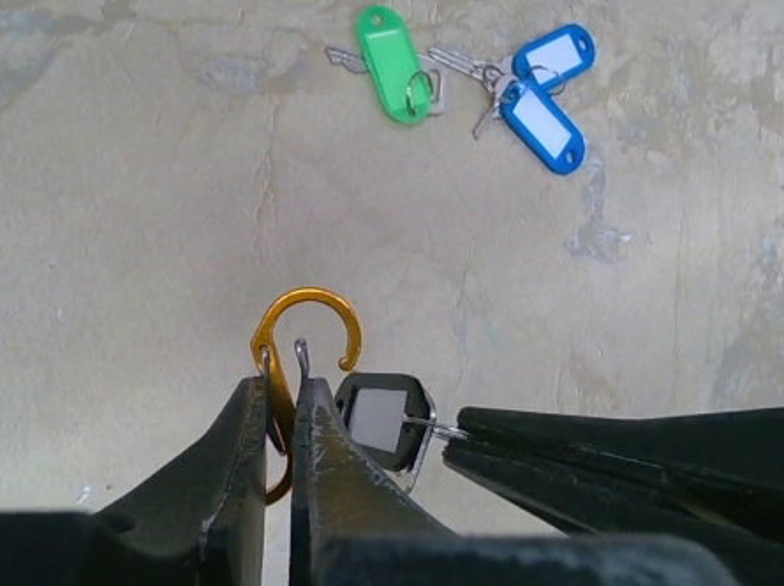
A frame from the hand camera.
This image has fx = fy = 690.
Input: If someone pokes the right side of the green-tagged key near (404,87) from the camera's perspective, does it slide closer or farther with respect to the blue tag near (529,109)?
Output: farther
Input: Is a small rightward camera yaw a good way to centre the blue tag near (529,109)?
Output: yes
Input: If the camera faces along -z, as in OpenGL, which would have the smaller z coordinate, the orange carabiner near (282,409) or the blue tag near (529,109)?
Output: the blue tag
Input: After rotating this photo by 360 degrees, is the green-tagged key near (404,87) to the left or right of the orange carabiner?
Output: right
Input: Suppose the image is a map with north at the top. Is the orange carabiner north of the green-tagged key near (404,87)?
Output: no
